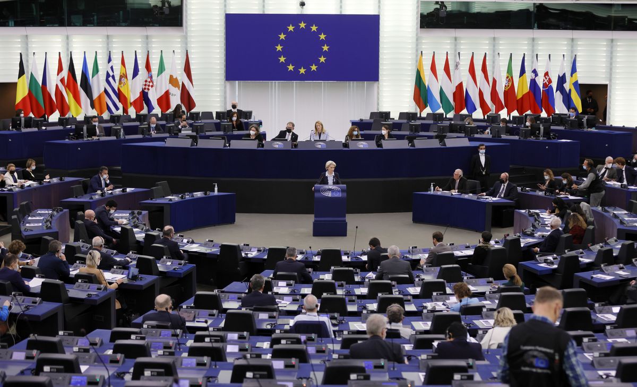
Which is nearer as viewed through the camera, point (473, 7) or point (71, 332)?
point (71, 332)

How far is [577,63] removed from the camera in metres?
34.7

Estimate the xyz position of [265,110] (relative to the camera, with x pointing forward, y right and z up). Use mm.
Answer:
(33625, -2326, 3611)

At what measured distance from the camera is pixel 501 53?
113ft

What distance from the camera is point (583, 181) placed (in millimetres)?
19844

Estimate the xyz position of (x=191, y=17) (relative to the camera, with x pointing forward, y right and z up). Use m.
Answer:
(33.19, -5.45, 7.56)

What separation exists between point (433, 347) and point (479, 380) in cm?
145

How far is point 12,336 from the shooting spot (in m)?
10.2

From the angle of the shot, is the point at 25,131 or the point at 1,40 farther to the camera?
the point at 1,40

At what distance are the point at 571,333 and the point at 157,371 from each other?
448cm

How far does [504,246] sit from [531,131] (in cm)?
1162

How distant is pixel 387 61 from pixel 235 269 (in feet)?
70.5

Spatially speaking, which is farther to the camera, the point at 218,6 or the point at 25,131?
the point at 218,6

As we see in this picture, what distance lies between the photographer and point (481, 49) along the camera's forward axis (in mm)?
34188

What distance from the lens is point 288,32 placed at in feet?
105

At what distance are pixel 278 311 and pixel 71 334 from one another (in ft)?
8.89

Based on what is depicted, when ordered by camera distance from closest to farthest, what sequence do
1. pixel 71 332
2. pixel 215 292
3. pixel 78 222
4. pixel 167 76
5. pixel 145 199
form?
pixel 71 332
pixel 215 292
pixel 78 222
pixel 145 199
pixel 167 76

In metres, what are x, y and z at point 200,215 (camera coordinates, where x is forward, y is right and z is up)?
(19.19, -2.94, -0.54)

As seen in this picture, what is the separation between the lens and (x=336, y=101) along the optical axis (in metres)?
33.8

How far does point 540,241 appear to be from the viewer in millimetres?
15062

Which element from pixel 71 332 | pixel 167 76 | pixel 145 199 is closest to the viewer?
pixel 71 332

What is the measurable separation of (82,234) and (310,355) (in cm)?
850

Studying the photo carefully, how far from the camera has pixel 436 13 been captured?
3375 cm
